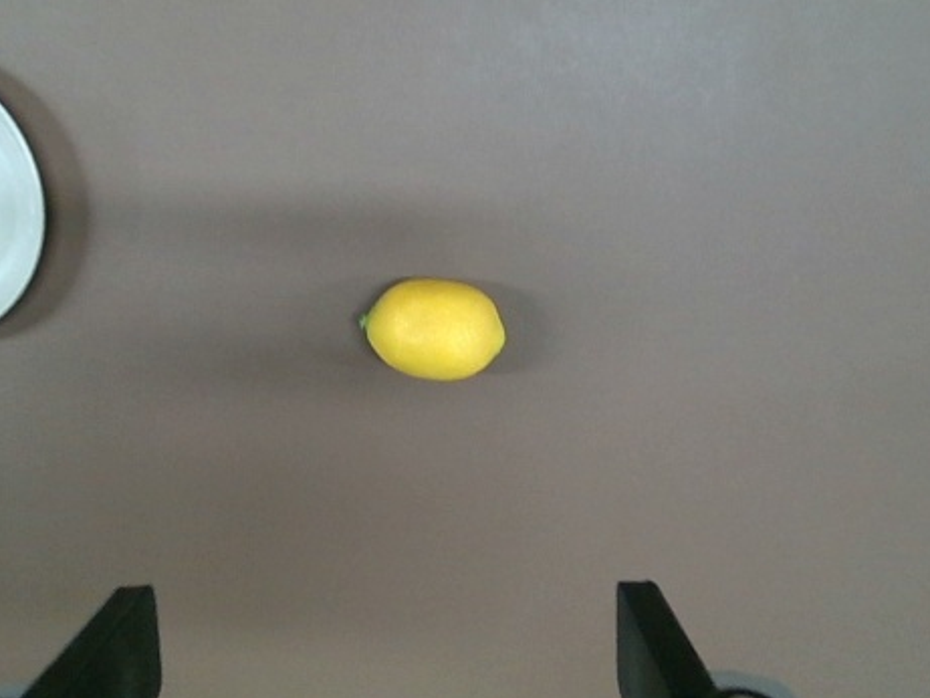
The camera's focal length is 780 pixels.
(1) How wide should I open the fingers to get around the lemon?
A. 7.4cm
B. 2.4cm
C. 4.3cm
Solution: A
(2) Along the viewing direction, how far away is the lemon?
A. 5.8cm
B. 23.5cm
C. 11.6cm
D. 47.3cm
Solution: D
